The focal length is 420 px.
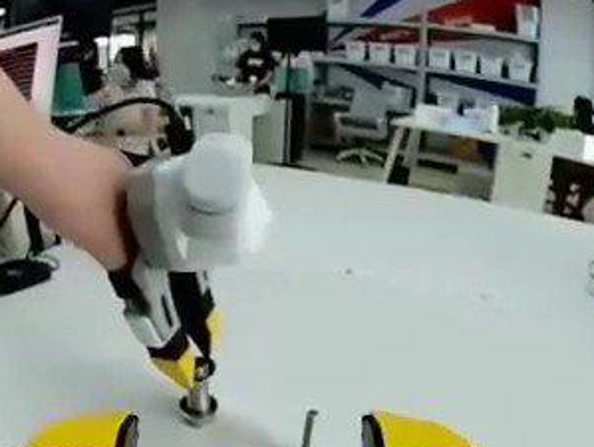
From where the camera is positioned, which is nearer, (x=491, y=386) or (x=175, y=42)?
(x=491, y=386)

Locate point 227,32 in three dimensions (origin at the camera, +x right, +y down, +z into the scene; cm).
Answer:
(-99.7, -295.2, 593.4)

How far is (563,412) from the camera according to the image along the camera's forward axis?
1.193 ft

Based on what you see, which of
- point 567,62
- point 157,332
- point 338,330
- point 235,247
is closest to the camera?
point 235,247

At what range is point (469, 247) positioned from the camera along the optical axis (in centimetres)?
80.0

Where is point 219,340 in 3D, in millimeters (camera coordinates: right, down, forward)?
(-89, 138, 474)

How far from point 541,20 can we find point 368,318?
5661mm

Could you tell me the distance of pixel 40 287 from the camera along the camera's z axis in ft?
1.77

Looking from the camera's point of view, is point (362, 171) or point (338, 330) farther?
point (362, 171)

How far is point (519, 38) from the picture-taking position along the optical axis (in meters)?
4.50

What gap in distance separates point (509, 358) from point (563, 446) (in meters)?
0.15

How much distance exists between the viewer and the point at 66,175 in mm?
215

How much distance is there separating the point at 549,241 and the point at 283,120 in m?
3.74

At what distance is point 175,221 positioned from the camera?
0.739 ft

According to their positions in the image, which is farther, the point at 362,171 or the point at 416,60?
the point at 416,60

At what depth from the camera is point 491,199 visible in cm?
290.9

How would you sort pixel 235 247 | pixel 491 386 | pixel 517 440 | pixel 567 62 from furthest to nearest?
pixel 567 62, pixel 491 386, pixel 517 440, pixel 235 247

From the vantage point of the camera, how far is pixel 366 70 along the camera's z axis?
215.34 inches

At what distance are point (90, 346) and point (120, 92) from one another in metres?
2.37

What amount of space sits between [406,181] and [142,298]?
12.126 ft

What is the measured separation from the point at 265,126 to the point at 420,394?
417.5cm

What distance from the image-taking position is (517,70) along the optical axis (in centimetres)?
463.7

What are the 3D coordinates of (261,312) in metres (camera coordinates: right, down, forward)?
(-0.045, 0.117, 0.538)
